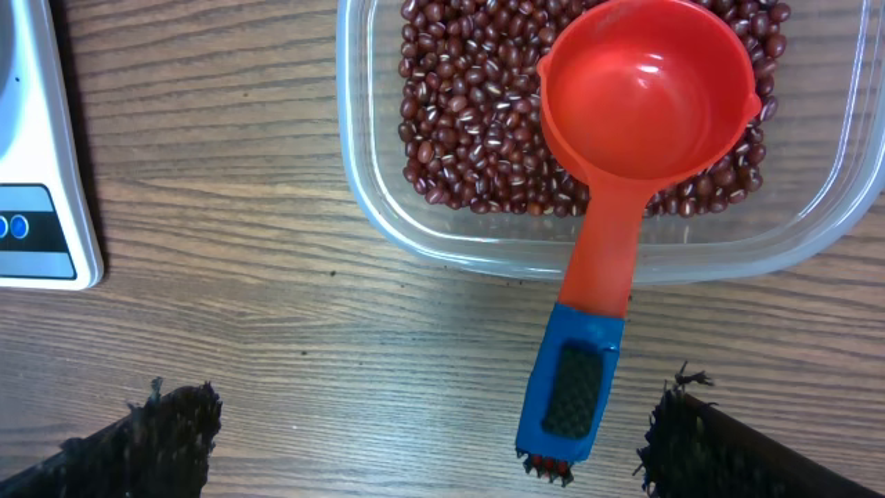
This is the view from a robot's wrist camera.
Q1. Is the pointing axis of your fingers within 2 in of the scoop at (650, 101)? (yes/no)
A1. no

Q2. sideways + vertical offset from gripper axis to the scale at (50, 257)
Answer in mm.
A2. left 220 mm; down 38 mm

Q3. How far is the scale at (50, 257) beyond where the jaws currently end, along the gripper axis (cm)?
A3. 15.1 cm

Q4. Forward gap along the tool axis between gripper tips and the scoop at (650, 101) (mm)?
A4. 93 mm

